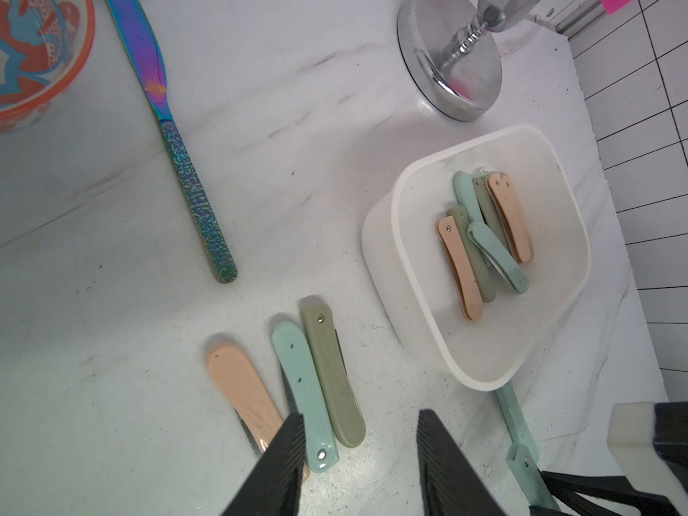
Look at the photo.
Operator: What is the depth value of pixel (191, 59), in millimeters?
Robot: 206 mm
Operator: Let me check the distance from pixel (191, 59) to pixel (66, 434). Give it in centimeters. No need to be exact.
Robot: 22 cm
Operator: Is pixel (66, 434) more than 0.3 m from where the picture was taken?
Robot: nope
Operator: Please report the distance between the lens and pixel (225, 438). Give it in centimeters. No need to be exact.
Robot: 18 cm
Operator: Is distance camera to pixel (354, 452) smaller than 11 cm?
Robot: nope
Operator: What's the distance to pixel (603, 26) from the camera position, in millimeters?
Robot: 525 mm
